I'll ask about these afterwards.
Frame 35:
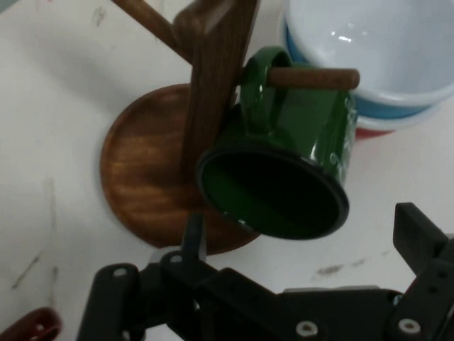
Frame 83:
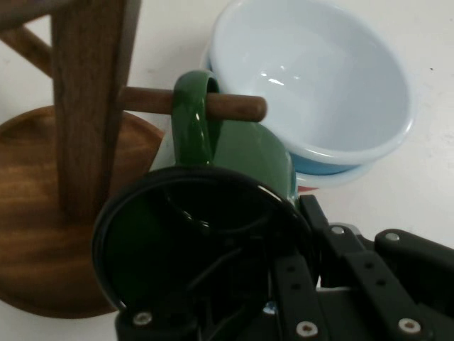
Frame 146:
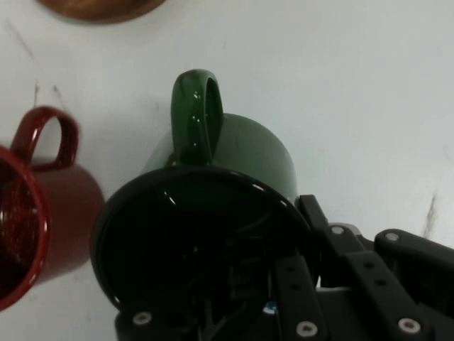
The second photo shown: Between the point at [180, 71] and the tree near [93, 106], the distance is 0.20 m.
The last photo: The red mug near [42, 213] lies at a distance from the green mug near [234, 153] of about 0.11 m.
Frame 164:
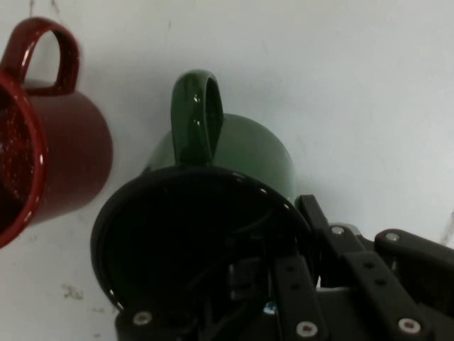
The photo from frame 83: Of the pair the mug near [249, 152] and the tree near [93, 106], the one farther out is the mug.
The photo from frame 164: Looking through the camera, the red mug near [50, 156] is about 0.20 m away.
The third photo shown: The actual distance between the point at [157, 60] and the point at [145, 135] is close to 0.05 m.
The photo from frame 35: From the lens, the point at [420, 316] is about 0.10 m away.
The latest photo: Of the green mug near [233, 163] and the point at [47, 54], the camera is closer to the green mug near [233, 163].
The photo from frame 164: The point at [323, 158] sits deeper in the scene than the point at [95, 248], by 0.09 m.
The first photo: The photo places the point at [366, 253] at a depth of 0.32 m.
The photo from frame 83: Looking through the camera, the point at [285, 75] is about 0.34 m away.
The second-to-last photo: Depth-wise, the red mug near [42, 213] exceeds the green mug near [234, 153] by 0.06 m.
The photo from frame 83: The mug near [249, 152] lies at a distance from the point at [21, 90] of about 0.18 m.
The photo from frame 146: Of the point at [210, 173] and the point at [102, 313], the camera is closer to the point at [210, 173].
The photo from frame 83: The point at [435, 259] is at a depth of 0.13 m.
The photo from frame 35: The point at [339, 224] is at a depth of 0.23 m.
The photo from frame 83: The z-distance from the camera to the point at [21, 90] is 0.28 m.
